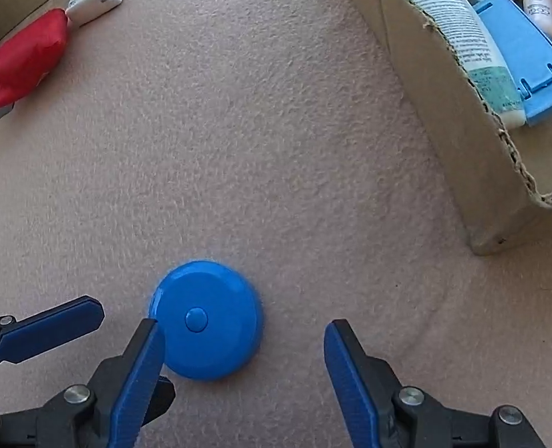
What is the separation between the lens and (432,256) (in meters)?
0.132

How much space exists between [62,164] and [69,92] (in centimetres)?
6.9

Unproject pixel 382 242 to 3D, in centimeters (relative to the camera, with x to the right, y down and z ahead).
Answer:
(4.3, 0.7, 14.0)

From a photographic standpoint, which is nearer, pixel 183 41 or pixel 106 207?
pixel 106 207

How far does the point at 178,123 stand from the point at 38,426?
6.45 inches

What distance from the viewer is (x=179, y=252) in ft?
0.535

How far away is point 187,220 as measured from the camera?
0.167 metres

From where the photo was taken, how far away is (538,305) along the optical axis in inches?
4.46

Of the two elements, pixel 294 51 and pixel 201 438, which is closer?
pixel 201 438

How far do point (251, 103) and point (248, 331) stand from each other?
0.368ft

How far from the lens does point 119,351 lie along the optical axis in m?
0.157

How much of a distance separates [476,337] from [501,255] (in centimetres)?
3.5

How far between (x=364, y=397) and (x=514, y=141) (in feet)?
0.413

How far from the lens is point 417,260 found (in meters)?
0.134

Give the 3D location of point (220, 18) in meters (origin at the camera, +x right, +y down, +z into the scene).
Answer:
(-0.033, -0.136, 0.203)

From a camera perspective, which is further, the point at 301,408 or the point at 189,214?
the point at 189,214

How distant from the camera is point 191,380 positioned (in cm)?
14.4

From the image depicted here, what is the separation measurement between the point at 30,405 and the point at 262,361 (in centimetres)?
16.3

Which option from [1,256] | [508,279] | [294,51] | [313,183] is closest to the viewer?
[508,279]

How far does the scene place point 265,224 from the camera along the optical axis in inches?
6.11

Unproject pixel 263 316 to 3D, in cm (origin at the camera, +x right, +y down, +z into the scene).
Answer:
(-0.5, 3.8, 14.3)

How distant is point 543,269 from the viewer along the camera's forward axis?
0.117 metres

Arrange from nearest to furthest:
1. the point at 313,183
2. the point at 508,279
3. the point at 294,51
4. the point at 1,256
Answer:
the point at 508,279
the point at 313,183
the point at 294,51
the point at 1,256
